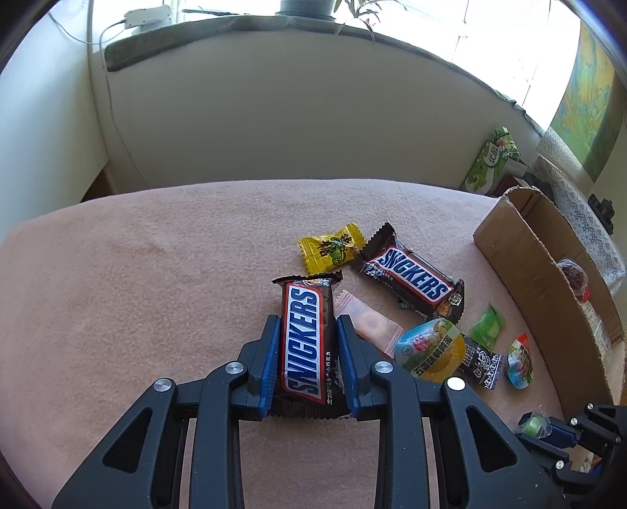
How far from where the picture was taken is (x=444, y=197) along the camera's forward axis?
23.8 centimetres

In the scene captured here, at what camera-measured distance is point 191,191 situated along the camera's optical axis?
0.191 m

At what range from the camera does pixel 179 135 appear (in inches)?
18.03

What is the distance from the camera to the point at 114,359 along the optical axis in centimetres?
9.9

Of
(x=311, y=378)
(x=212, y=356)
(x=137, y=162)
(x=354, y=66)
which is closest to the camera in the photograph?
(x=311, y=378)

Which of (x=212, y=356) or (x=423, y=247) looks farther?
(x=423, y=247)

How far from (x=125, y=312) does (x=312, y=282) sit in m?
0.120

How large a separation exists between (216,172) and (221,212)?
468 millimetres

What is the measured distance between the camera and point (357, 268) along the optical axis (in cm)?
16.0

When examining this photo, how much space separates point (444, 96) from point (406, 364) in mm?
714

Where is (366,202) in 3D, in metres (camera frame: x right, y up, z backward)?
(0.052, 0.052, -0.209)

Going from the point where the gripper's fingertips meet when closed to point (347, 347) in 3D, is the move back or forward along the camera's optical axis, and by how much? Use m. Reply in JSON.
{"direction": "back", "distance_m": 0.037}

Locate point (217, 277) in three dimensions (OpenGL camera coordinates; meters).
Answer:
(-0.058, -0.011, -0.145)

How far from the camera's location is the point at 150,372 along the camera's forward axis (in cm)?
10.1

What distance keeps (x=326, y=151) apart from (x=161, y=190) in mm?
498

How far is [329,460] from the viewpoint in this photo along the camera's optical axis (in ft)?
0.292

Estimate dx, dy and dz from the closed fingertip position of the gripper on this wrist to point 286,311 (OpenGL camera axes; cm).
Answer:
(-1.1, 1.0, 1.6)

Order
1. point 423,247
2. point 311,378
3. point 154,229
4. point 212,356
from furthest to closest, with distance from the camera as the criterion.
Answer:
point 423,247
point 154,229
point 212,356
point 311,378

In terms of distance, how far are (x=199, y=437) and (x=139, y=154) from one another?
65.6 cm

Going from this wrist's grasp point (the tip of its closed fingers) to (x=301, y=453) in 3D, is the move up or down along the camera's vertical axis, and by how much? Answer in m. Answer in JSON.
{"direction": "down", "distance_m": 0.060}

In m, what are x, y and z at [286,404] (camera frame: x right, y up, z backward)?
(-0.010, -0.064, -0.093)

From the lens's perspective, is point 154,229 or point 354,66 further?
point 354,66

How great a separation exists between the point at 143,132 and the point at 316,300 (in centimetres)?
60.0

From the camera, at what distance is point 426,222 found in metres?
0.205

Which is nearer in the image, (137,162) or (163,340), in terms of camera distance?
(163,340)

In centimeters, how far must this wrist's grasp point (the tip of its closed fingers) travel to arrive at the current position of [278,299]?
2.4

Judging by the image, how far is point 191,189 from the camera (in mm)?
193
